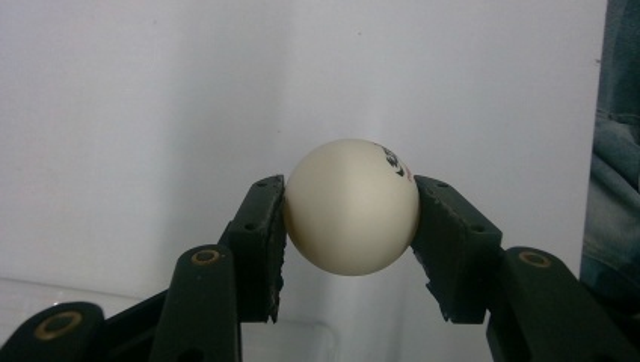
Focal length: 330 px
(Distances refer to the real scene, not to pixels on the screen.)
Distance (pixel (363, 208), pixel (103, 95)) ... 0.205m
pixel (103, 95) distance to camera ... 0.204m
pixel (456, 334) z distance from camera ... 0.182m
